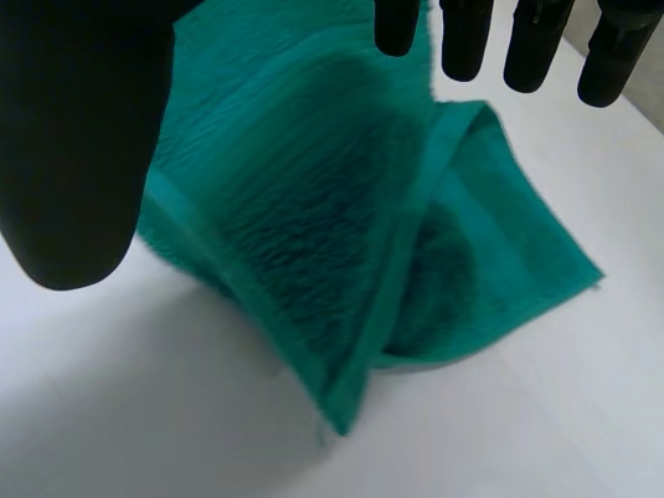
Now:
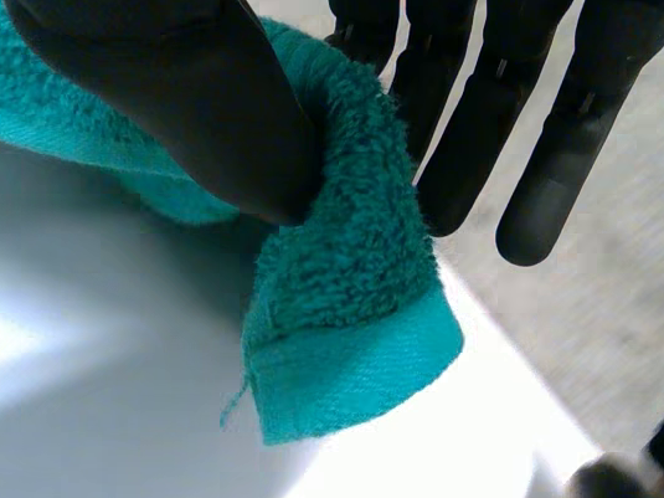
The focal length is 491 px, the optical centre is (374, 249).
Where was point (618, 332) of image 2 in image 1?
out of view
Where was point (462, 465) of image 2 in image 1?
out of view
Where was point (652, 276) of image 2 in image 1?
out of view
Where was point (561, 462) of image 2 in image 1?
out of view
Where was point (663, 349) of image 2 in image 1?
out of view
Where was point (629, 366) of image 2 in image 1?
out of view
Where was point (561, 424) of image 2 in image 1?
out of view
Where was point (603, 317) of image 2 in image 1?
out of view
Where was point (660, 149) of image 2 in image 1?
out of view
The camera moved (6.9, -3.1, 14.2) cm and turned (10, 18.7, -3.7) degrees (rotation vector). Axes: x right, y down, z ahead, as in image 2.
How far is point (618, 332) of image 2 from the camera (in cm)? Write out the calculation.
Same point in image 1: out of view, so can't triangulate
Depth by eye ≈ 52.4 cm
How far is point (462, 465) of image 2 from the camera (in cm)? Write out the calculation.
Same point in image 1: out of view, so can't triangulate
Depth by eye ≈ 31.7 cm
